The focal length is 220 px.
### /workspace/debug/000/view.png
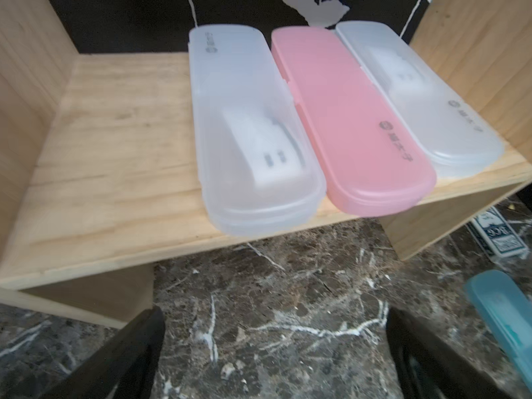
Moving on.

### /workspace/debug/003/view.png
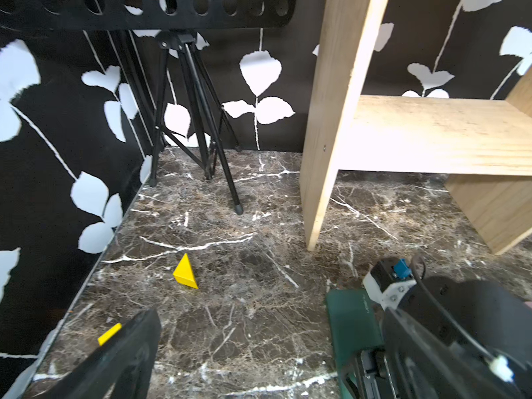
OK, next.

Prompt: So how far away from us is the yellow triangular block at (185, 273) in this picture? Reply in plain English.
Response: Around 384 millimeters.

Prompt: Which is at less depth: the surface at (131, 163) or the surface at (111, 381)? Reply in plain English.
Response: The surface at (111, 381).

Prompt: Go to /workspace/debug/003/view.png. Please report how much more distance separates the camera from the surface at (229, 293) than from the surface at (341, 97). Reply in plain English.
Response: Just about 140 millimeters.

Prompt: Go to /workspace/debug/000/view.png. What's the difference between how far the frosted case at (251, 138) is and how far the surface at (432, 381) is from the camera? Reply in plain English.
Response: Estimated 76 millimeters.

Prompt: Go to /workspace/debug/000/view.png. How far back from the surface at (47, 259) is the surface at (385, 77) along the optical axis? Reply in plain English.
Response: 80 millimeters more distance.

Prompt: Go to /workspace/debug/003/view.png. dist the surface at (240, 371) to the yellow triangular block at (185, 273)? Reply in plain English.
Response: 160 millimeters or so.

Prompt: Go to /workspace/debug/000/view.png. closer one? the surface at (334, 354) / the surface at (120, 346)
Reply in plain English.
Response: Looks like the surface at (120, 346).

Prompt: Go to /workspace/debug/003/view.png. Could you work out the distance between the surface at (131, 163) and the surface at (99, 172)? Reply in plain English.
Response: My estimate is 97 millimeters.

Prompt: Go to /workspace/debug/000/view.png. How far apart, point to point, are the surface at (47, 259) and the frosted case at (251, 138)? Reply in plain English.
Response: Somewhere around 123 millimeters.

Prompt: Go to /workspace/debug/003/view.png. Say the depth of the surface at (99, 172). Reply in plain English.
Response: The surface at (99, 172) sits about 472 millimeters away.

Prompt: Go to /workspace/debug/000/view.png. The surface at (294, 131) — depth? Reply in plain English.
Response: About 152 millimeters.

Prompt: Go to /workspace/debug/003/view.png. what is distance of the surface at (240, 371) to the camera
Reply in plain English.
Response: Roughly 319 millimeters.

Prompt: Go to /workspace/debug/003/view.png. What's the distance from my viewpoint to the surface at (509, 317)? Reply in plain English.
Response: The depth is 123 millimeters.

